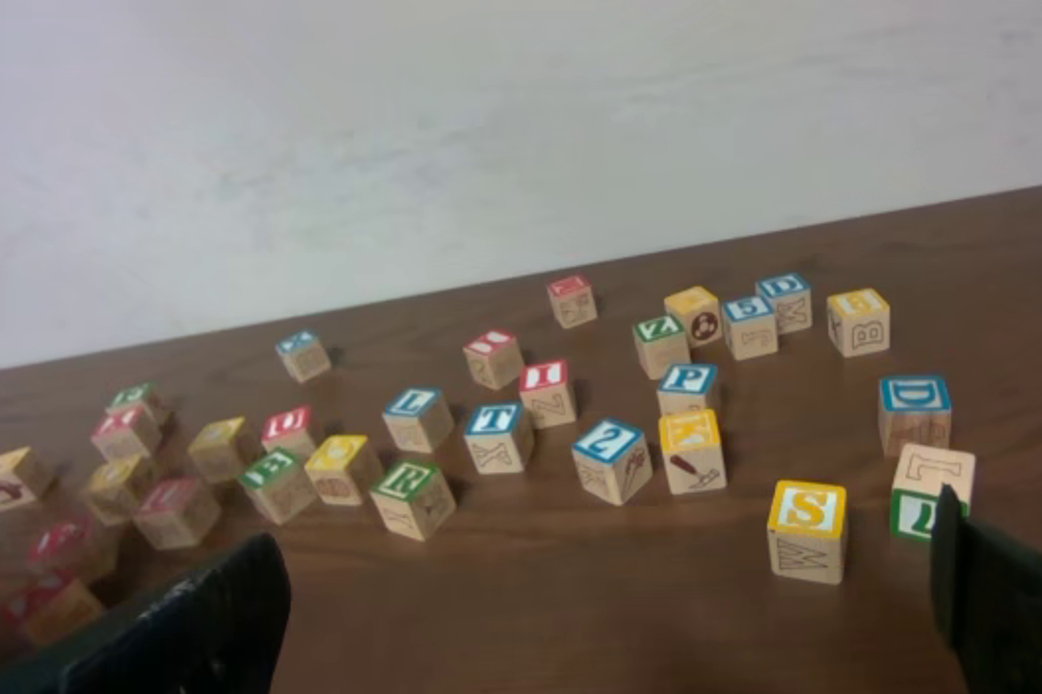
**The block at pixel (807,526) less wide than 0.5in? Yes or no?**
No

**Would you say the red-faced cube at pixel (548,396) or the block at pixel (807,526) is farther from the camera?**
It's the red-faced cube.

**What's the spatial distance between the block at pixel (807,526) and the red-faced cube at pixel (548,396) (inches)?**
I get 7.3in.

